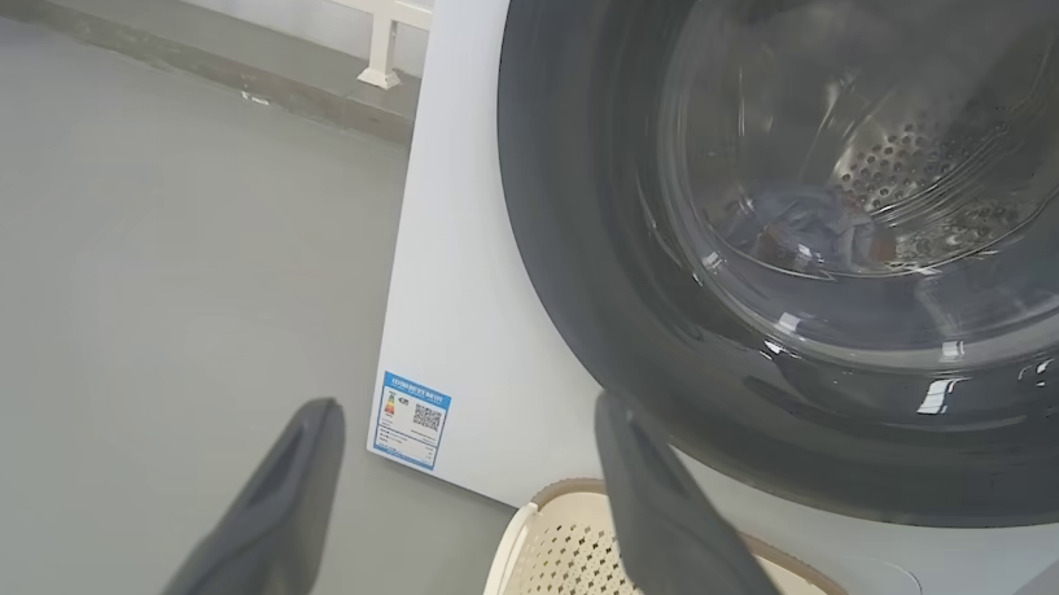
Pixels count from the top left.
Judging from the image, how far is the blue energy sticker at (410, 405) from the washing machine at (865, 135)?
Approximately 16.8 inches
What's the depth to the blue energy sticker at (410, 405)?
Approximately 24.0 inches
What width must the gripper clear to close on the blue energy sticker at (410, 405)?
Approximately 2.6 inches
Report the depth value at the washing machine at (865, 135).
Approximately 15.8 inches
